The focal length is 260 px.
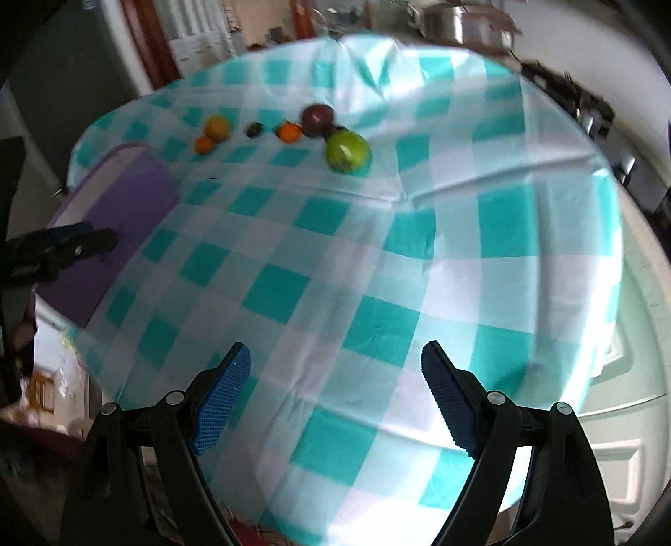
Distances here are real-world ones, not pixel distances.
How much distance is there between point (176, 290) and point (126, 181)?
18.5cm

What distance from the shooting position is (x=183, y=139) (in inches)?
17.81

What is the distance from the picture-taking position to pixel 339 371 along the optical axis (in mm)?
199

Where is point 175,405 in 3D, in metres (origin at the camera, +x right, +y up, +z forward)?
(-0.051, -0.041, 0.063)

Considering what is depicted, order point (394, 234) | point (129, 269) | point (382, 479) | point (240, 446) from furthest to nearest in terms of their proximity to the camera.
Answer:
point (129, 269)
point (394, 234)
point (240, 446)
point (382, 479)

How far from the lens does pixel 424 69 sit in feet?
0.970

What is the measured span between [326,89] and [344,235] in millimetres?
318

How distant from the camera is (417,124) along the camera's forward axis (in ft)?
0.934

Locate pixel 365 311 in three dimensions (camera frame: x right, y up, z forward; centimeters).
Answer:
(2.5, -2.9, 22.3)

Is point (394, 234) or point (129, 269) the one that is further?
point (129, 269)

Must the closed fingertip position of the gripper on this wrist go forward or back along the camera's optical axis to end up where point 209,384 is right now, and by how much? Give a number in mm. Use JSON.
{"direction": "back", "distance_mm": 52}

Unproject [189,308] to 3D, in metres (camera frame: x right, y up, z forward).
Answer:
(-0.161, -0.033, 0.247)

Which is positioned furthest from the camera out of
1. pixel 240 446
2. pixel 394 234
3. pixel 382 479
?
pixel 394 234

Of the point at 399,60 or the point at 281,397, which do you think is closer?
the point at 281,397

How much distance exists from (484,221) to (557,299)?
9.0 cm

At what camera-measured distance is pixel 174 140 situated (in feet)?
1.451

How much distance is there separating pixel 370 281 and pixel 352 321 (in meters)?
0.042

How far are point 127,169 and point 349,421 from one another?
0.406 m

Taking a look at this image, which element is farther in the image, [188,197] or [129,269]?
[188,197]

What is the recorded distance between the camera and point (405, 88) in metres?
0.331

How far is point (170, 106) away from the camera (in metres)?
0.427

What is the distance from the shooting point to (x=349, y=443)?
0.168m

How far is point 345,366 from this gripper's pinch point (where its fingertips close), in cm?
8.0

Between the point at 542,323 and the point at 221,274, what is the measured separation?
0.300 meters

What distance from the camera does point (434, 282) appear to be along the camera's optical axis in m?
0.225

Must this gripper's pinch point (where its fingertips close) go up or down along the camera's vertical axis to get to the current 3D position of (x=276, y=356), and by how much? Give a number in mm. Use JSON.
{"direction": "down", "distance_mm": 31}

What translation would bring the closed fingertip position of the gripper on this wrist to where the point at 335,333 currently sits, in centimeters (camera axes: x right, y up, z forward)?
(-0.3, -1.0, 8.7)
